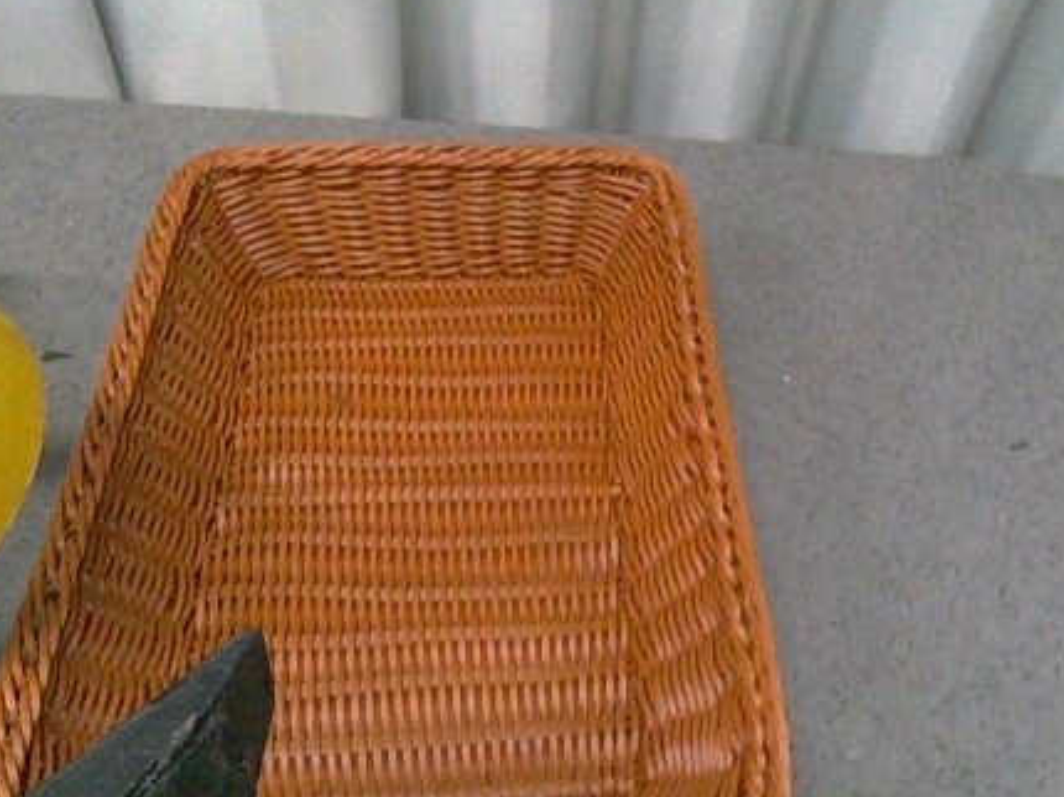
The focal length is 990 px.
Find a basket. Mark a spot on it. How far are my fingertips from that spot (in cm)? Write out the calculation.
Where the fingertips would meet: pixel (657, 656), depth ≈ 10.0 cm
Basket: pixel (407, 429), depth ≈ 43.7 cm
Forward = object depth - fingertip depth = 43.7 - 10.0 = 33.7 cm
Right of the fingertips ≈ -8.4 cm
Down from the fingertips ≈ -2.5 cm
Straight-line distance = √(forward² + right² + down²) = √(33.7² + (-8.4)² + (-2.5)²) = 34.8 cm
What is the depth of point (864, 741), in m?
0.37
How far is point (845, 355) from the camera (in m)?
0.50
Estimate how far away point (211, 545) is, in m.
0.39
